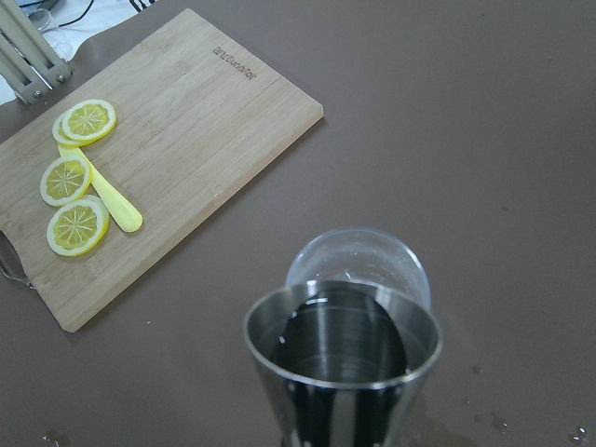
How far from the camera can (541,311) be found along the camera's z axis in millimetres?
360

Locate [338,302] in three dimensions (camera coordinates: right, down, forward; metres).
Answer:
(0.020, 0.038, 0.217)

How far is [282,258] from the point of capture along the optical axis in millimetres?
406

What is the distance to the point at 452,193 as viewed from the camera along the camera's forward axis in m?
0.414

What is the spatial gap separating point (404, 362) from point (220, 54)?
0.421 meters

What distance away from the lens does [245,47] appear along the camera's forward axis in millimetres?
525

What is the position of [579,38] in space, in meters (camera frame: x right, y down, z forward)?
(0.309, -0.206, 0.472)

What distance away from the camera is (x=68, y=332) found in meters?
0.401

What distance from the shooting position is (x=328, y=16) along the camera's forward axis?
0.531 meters

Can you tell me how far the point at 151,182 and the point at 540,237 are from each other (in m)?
0.373

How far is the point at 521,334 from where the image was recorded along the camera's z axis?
35.4 cm

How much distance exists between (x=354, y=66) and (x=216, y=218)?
23.5 cm

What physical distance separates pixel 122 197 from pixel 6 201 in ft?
0.430

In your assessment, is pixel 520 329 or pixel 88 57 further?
pixel 88 57

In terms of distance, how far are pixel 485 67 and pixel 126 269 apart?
16.82 inches

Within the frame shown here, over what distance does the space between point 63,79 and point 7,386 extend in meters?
0.351

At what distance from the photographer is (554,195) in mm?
401

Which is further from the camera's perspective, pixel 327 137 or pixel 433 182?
pixel 327 137

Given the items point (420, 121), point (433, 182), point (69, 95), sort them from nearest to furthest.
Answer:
point (433, 182) → point (420, 121) → point (69, 95)

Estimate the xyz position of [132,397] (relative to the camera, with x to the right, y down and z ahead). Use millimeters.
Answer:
(-142, 147, 370)

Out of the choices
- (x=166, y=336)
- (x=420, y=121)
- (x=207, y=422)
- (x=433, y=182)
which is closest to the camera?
(x=207, y=422)

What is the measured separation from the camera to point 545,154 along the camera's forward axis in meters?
0.420
